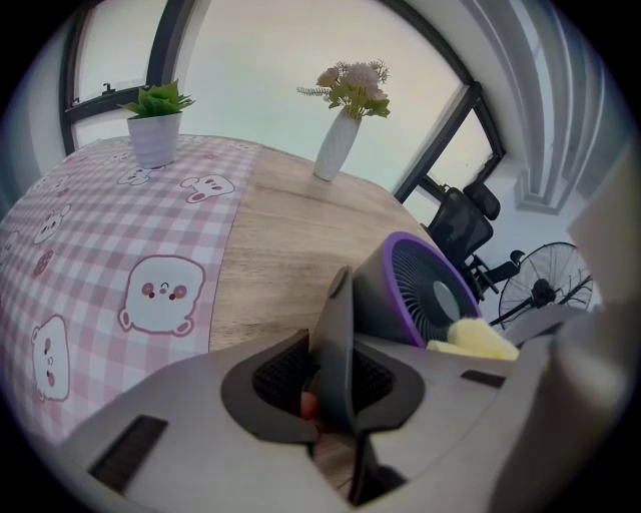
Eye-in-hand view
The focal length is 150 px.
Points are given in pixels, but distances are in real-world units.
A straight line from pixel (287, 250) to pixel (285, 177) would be 22 cm long.
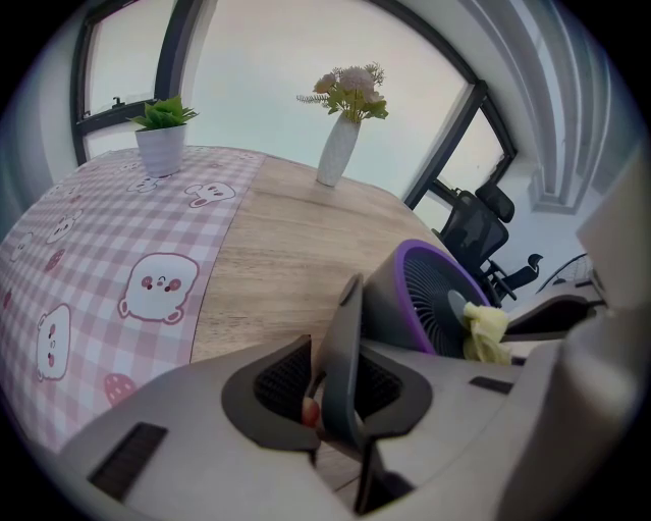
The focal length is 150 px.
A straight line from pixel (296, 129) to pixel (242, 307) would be 97 cm long.
